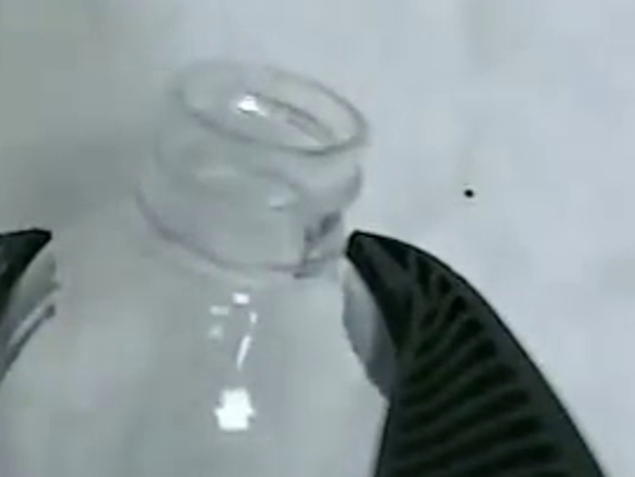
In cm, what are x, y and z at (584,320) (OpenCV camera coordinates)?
(3.5, 1.1, 14.7)

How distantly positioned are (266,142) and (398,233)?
0.022 m

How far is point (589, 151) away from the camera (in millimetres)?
139

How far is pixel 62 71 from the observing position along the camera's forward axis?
0.128 m

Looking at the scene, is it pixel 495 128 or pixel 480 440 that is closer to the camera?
pixel 480 440

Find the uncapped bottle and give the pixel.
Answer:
[179, 452]

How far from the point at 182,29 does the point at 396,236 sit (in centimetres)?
3.9

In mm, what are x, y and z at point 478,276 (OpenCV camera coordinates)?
(21, 5, 143)

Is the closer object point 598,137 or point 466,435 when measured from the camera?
point 466,435

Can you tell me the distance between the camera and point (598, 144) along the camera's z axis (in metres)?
0.139

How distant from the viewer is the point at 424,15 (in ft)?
0.429

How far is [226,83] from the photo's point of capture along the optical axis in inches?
5.13

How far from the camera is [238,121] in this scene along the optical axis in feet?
0.431

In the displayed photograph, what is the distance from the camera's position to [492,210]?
140 mm

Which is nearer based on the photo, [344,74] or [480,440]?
[480,440]

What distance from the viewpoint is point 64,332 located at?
5.43 inches

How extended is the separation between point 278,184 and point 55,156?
29mm
